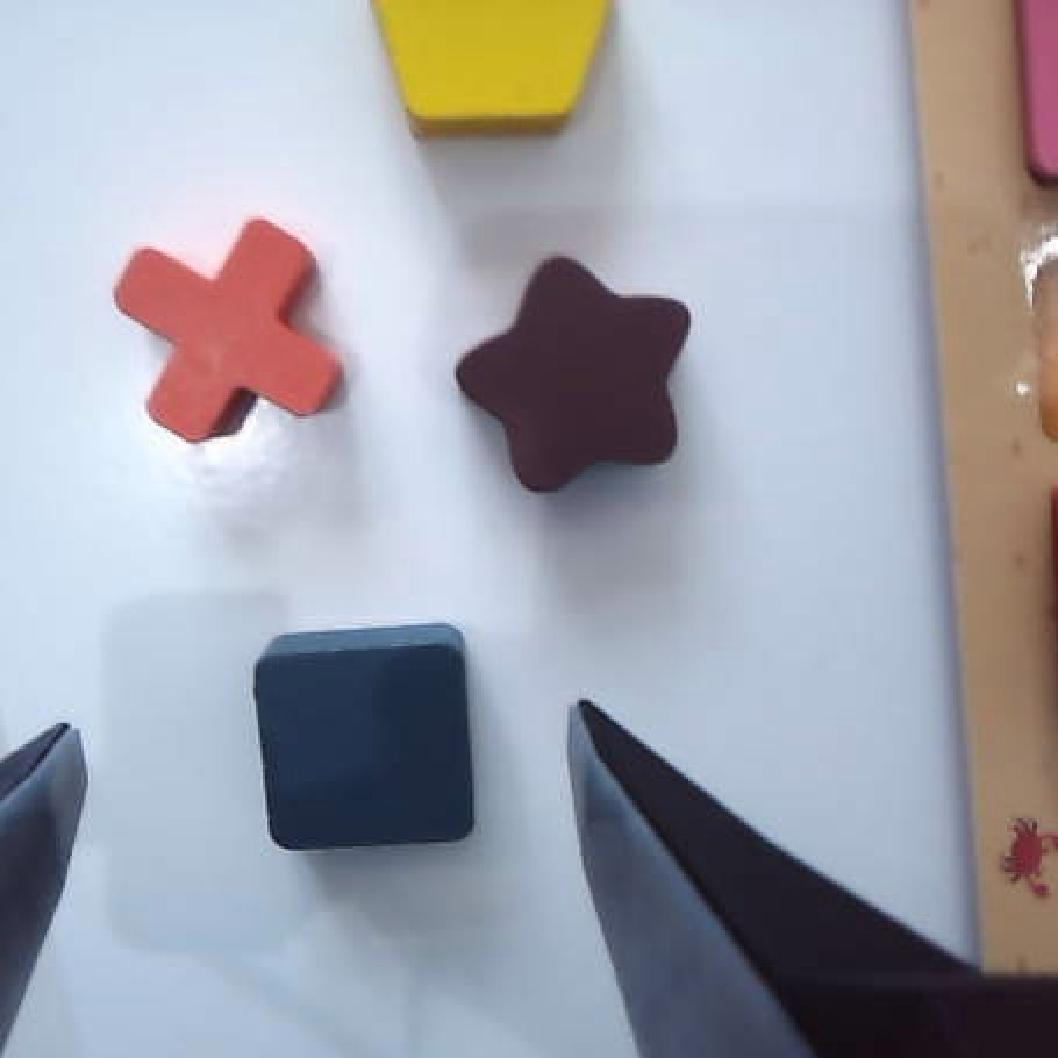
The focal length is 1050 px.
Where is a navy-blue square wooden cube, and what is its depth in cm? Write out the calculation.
Location: (363, 726)
Edge pixels: (357, 632), (371, 845)
Apparent size = sqrt((371 - 357)^2 + (845 - 632)^2) = 213 px
True size ≈ 3.4 cm
Depth = focal length * true size / apparent size = 1050 * 3.4 / 213 = 16.8 cm
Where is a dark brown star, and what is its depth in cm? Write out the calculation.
Location: (575, 373)
Edge pixels: (533, 490), (611, 291)
Apparent size = sqrt((611 - 533)^2 + (490 - 291)^2) = 214 px
True size ≈ 3.1 cm
Depth = focal length * true size / apparent size = 1050 * 3.1 / 214 = 15.2 cm
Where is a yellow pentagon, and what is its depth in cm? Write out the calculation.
Location: (477, 63)
Edge pixels: (394, 67), (589, 67)
Apparent size = 589 - 394 = 195 px
True size ≈ 2.8 cm
Depth = focal length * true size / apparent size = 1050 * 2.8 / 195 = 15.1 cm
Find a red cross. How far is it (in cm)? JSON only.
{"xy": [229, 331], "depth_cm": 16.1}
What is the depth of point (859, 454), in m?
0.169
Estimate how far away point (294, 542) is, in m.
0.179
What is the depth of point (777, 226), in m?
0.164
